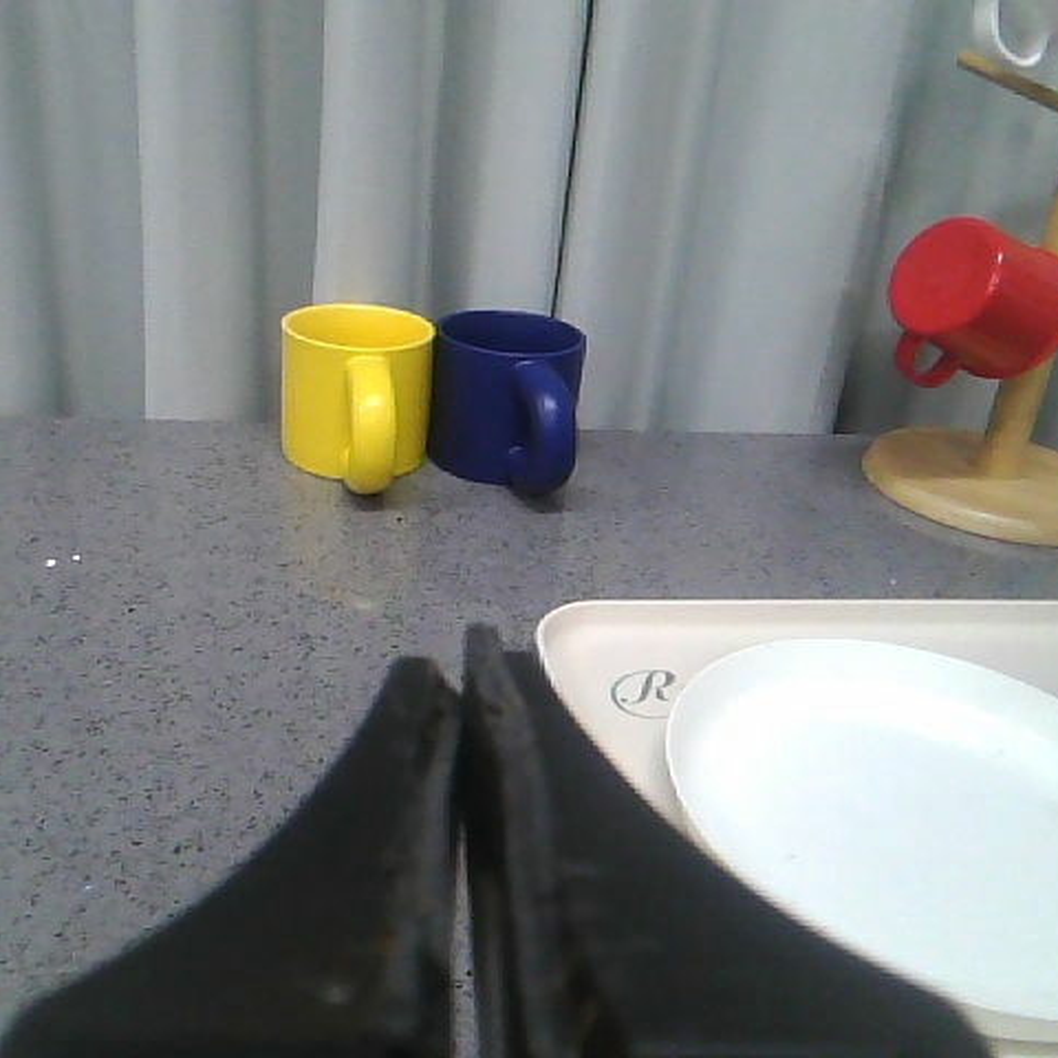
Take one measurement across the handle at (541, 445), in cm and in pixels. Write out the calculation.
Actual size ≈ 6.9 cm
Opposite edges: (538, 493), (548, 367)
Size in the image = sqrt((548 - 538)^2 + (493 - 367)^2) = 126 px
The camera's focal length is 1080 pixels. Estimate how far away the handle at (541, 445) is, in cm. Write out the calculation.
Depth = focal length * actual size / size in the image = 1080 * 6.9 / 126 = 59.1 cm
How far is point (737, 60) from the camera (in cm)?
63.6
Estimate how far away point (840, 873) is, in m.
0.361
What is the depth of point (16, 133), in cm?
61.8
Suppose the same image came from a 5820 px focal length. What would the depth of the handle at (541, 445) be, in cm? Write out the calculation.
Depth = focal length * actual size / size in the image = 5820 * 6.9 / 126 = 318.7 cm
